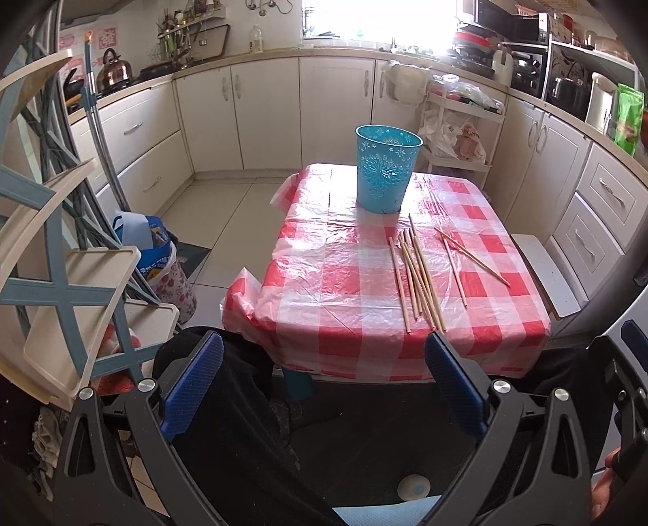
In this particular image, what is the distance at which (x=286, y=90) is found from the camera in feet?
3.448

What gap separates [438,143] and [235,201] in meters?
1.083

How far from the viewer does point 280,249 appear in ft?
1.370

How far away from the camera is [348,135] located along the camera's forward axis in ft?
3.986

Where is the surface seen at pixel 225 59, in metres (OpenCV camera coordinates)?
(-0.508, -1.072, 0.906)

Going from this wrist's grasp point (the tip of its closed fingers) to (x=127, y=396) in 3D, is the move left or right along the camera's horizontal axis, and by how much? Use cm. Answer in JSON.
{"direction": "left", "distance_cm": 6.4}

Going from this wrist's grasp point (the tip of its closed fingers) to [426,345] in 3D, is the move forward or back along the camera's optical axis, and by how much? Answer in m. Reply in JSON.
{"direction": "back", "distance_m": 0.022}

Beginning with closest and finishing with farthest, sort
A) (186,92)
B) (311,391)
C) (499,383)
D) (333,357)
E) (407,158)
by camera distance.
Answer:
(499,383) < (333,357) < (407,158) < (311,391) < (186,92)

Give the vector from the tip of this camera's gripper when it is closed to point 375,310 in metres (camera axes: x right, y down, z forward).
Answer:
(0.074, 0.030, 0.207)

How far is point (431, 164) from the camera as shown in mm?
1005

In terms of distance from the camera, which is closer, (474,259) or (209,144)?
(474,259)

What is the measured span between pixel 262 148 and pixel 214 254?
704 millimetres

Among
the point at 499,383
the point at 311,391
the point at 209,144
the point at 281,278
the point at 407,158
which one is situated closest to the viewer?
the point at 499,383

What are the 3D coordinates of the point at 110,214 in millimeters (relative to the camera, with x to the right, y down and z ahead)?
(-804, -185, 679)

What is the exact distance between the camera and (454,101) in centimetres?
76.0

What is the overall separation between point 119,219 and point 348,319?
72.8 cm

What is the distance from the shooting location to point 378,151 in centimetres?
40.3

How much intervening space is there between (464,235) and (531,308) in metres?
0.210

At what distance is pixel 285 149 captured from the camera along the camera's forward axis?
1.317 m

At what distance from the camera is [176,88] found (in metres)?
1.005

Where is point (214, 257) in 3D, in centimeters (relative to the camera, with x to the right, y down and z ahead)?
(-47.1, -2.3, 101.6)

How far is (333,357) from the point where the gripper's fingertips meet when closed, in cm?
22.9

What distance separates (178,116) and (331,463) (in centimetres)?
179.8

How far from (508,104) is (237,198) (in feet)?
5.322

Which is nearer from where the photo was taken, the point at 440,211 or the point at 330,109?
the point at 440,211

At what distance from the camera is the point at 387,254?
1.380 feet

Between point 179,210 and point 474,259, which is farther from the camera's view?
point 179,210
